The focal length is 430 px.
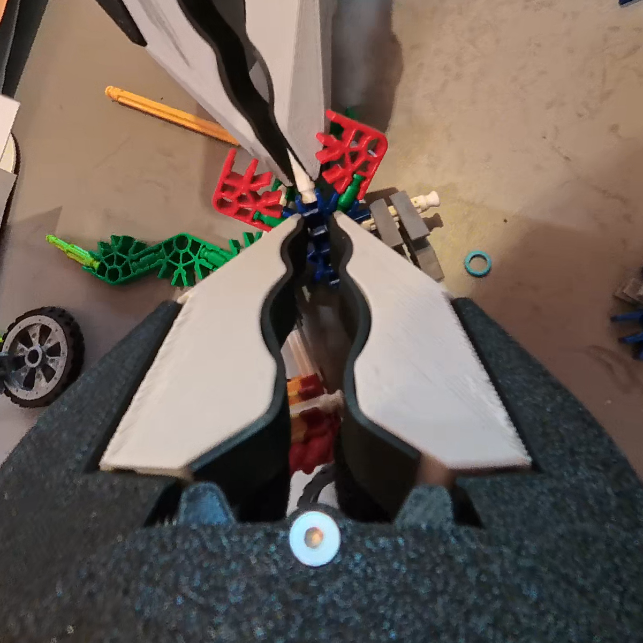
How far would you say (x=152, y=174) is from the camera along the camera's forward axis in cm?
20.0

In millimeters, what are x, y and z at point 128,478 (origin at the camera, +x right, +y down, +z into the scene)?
(-28, 21, 66)

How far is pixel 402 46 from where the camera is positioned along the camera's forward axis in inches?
6.68

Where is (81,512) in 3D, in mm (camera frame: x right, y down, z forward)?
(-32, 24, 62)

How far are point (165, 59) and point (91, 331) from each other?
0.131m

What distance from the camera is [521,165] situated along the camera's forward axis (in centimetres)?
15.7

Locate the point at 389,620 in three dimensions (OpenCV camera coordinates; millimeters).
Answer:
(7, 30, 50)

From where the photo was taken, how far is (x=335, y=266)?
13.1 centimetres

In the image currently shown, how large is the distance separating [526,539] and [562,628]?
0.011 m

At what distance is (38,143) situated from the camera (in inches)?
8.66

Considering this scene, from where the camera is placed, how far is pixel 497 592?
0.051m

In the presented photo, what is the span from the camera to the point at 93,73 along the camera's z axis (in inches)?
8.36

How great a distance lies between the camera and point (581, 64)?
152 mm

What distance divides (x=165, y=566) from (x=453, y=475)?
3.9cm

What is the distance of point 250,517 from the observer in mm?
175
